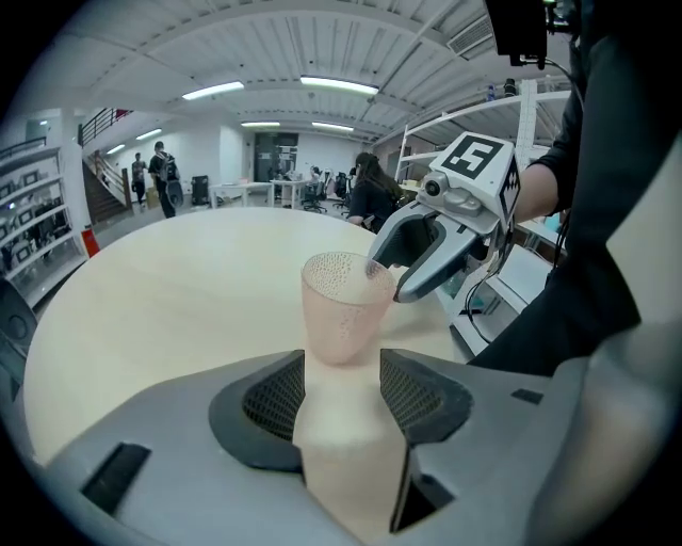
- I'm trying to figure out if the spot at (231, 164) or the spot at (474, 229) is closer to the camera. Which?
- the spot at (474, 229)
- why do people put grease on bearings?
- grease cuts down friction and wear so the bearing turns smoothly.
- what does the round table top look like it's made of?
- pale wood or laminate
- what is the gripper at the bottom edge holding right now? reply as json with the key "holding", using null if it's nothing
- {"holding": null}
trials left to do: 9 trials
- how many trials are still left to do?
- there are 9 trials left to do.
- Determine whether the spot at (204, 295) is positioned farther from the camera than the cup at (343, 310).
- yes
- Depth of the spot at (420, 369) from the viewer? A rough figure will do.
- 66mm
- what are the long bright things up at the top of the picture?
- ceiling lights
